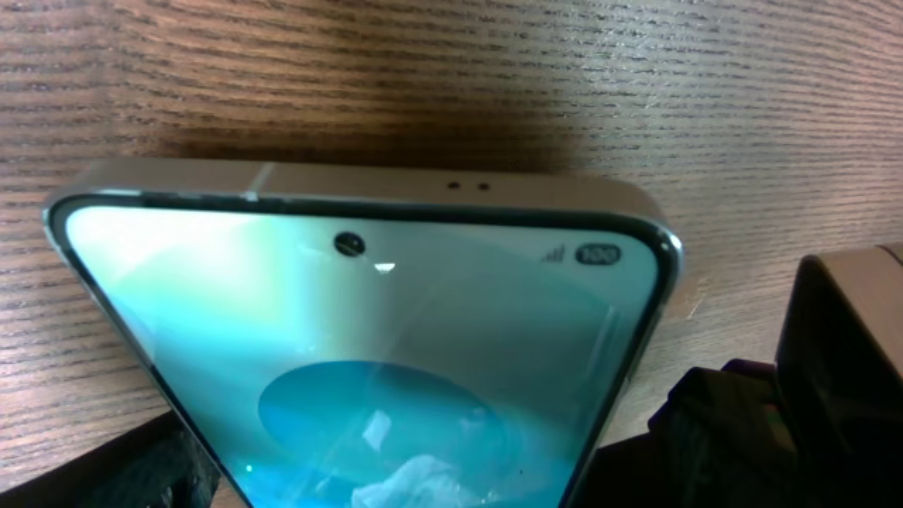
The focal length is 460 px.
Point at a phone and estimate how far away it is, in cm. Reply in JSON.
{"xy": [384, 322], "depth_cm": 6.1}
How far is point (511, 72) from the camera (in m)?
0.083
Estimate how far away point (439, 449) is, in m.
0.079
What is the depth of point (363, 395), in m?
0.070
